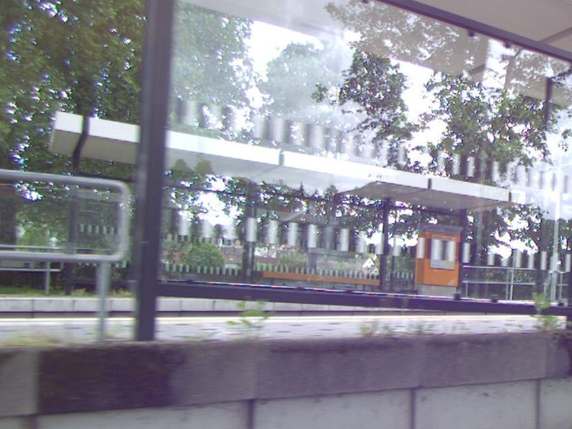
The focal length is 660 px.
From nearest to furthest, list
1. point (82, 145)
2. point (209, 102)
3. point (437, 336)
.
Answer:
point (209, 102) < point (437, 336) < point (82, 145)

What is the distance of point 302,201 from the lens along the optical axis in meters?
46.5

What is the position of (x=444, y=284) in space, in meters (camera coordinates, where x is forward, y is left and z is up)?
(17.29, -4.23, -1.79)

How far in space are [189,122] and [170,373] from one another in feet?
4.74

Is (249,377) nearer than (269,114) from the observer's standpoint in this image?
Yes

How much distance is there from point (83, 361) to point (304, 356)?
4.17 feet

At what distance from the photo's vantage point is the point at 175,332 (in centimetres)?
468

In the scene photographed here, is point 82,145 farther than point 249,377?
Yes

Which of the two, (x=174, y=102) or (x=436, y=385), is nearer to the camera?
(x=174, y=102)

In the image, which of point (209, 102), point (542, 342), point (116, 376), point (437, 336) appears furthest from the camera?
point (542, 342)

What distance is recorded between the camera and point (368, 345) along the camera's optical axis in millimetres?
4392

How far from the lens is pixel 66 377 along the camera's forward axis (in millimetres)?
3796

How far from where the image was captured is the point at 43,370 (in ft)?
12.4

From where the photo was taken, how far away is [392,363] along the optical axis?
14.6 feet

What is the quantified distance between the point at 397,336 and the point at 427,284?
1299cm

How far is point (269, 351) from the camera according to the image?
165 inches

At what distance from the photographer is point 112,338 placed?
163 inches

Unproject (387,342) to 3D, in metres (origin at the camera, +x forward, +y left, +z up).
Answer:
(4.47, -0.70, -0.85)

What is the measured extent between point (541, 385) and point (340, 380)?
190 centimetres

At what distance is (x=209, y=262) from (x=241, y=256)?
2.35 feet

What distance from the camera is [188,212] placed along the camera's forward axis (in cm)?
435

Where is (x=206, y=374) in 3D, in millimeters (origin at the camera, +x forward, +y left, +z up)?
(4011, 464, -914)

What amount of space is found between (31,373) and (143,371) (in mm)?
547
